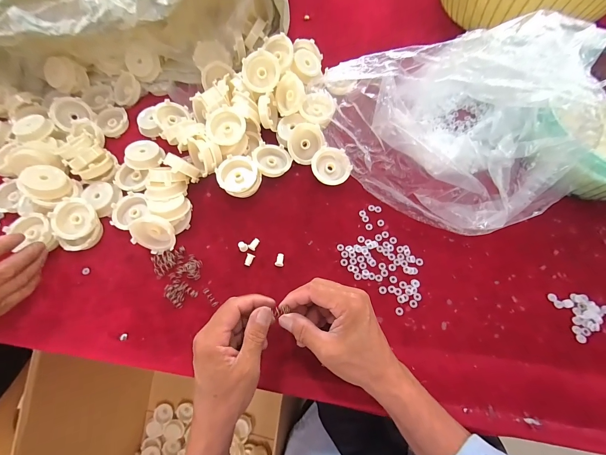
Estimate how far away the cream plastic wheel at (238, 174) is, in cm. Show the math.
Edge pixels: (216, 176), (261, 176)
Physical span ≈ 6.9 cm
Span in pixels = 261 − 216 = 45 px
Focal length ≈ 270 px
Depth = focal length × physical span ÷ span in pixels = 270 × 6.9 ÷ 45 = 41.4 cm
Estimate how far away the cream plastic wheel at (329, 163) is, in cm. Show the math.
Edge pixels: (311, 166), (352, 166)
Physical span ≈ 6.2 cm
Span in pixels = 352 − 311 = 41 px
Depth = focal length × physical span ÷ span in pixels = 270 × 6.2 ÷ 41 = 40.8 cm
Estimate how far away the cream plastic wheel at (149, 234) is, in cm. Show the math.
Edge pixels: (128, 230), (174, 230)
Physical span ≈ 6.4 cm
Span in pixels = 174 − 128 = 46 px
Depth = focal length × physical span ÷ span in pixels = 270 × 6.4 ÷ 46 = 37.6 cm
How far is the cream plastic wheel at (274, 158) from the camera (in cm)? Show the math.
Edge pixels: (261, 144), (281, 175)
Physical span ≈ 5.6 cm
Span in pixels = √((281 − 261)² + (175 − 144)²) = 37 px
Depth = focal length × physical span ÷ span in pixels = 270 × 5.6 ÷ 37 = 40.9 cm
